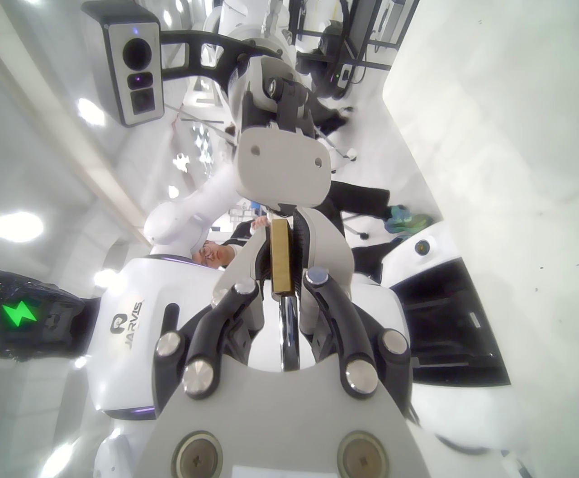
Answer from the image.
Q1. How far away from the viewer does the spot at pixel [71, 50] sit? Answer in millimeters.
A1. ~2704 mm

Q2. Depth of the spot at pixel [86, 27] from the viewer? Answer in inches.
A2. ~4.2 in

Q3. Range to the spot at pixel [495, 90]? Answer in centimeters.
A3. ~21.7 cm

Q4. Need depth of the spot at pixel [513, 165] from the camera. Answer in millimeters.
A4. ~205 mm

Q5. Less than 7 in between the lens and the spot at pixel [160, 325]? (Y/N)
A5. N

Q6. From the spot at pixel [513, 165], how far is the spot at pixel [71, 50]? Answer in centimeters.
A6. ~479.7 cm

